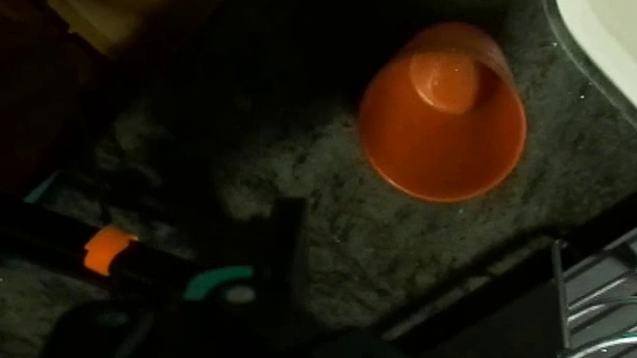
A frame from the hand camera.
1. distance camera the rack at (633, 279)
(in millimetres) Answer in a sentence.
I'd say 395 mm.
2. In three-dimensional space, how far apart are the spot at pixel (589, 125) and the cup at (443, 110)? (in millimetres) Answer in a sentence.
They're about 83 mm apart.
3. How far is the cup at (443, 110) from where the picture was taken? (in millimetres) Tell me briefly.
Roughly 393 mm.
